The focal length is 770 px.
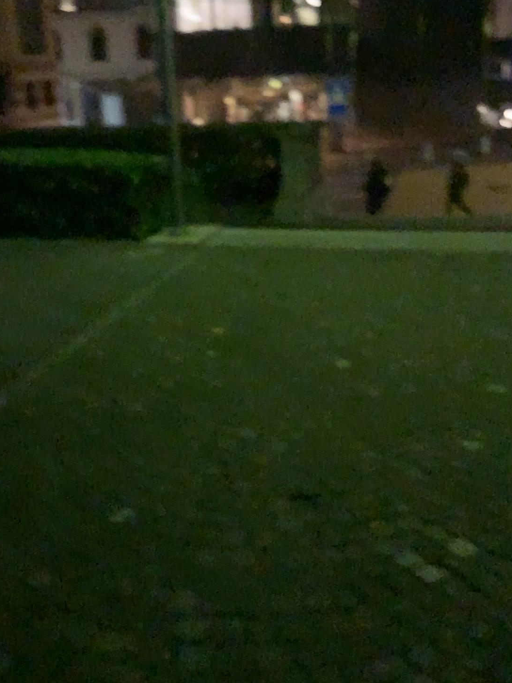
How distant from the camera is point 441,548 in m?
2.41

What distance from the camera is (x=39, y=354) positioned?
4.09 metres

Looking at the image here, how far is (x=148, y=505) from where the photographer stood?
105 inches

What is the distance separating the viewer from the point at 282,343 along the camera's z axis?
4.19 meters

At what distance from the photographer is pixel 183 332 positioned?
4.36 m

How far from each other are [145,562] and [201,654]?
453 mm

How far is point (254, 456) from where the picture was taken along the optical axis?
3.00 metres

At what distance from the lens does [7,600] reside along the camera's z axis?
2.21 metres

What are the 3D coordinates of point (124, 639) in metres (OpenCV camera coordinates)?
(-0.34, 0.78, 2.02)

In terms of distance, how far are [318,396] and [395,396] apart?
351 millimetres

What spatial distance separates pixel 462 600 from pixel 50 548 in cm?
126

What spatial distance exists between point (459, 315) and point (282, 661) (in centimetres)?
304

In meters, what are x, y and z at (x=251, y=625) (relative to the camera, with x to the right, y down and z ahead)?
(-0.01, 0.77, 2.10)

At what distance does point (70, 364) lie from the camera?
394 centimetres

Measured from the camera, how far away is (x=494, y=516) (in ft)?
8.42

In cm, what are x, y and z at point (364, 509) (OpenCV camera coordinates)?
(37, 57, 262)

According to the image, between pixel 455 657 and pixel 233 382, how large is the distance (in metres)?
1.93
